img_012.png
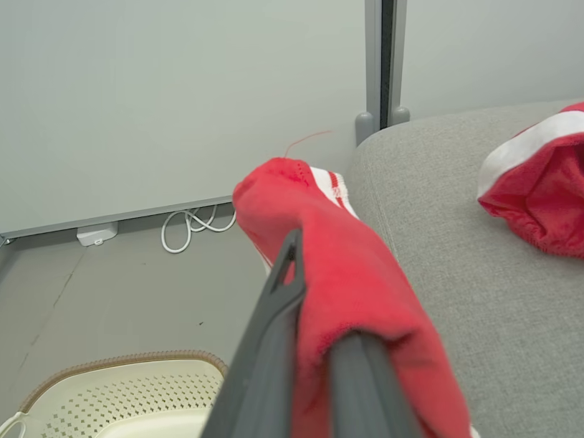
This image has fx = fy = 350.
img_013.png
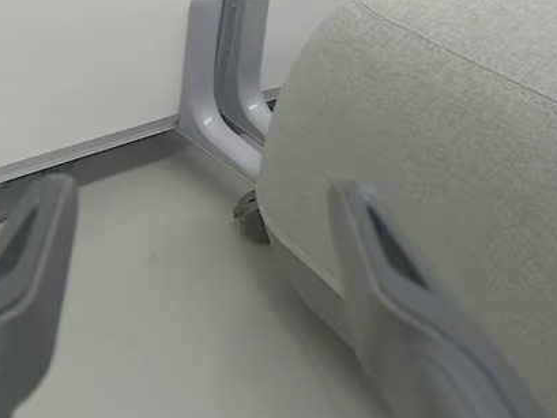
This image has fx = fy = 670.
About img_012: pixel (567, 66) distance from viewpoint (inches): 27
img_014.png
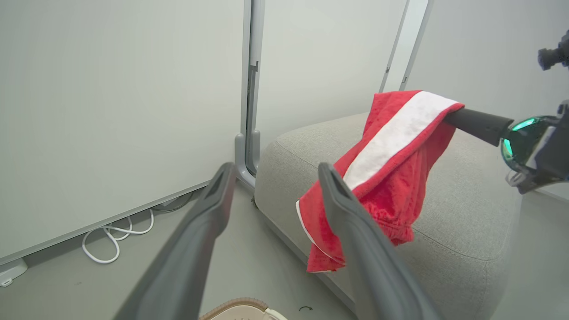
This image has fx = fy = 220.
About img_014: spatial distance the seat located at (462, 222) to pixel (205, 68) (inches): 28
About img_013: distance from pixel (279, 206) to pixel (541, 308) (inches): 10
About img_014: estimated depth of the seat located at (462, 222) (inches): 14
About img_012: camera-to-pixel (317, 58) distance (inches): 26
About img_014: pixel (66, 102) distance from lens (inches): 18
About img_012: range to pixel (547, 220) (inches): 9
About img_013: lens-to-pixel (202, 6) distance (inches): 29
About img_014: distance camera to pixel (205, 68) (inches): 25
